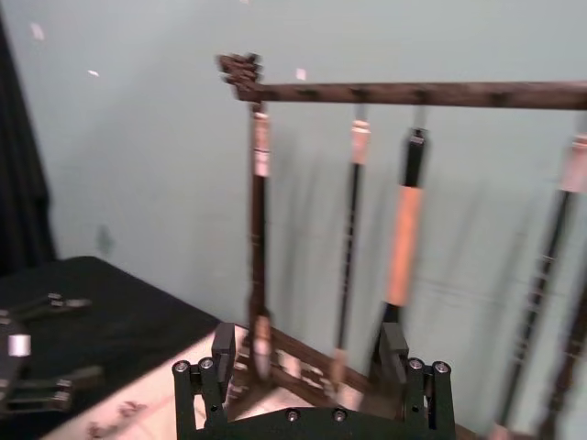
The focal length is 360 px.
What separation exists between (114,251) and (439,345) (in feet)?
2.495

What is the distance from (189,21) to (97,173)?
460 mm

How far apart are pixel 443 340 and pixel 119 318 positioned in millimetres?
477

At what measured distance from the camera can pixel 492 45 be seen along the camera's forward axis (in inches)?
12.00

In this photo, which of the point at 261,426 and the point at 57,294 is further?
the point at 57,294

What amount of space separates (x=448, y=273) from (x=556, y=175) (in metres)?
0.133

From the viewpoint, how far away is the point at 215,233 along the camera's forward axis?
600 millimetres

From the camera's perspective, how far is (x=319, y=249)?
0.473 metres

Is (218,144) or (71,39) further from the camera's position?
(71,39)

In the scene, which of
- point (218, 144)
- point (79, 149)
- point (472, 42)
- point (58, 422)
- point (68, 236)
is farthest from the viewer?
point (68, 236)

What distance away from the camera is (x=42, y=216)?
0.913 meters

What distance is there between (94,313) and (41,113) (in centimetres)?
65.2

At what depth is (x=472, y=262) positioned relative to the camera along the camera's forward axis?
35.4 cm

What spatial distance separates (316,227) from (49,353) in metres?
0.406

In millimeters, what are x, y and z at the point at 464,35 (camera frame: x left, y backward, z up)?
(-151, -316, 164)

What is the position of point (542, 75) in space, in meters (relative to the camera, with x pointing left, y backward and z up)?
(-0.200, -0.287, 0.117)

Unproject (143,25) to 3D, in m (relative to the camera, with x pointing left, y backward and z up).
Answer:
(0.252, -0.596, 0.327)

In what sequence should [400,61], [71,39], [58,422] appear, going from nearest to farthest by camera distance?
[400,61]
[58,422]
[71,39]

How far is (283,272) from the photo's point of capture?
0.521 m

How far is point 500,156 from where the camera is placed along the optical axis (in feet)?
1.051

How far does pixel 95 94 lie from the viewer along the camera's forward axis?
74.5cm

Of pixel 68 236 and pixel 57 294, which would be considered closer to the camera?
pixel 57 294

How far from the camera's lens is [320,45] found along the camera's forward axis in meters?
0.406
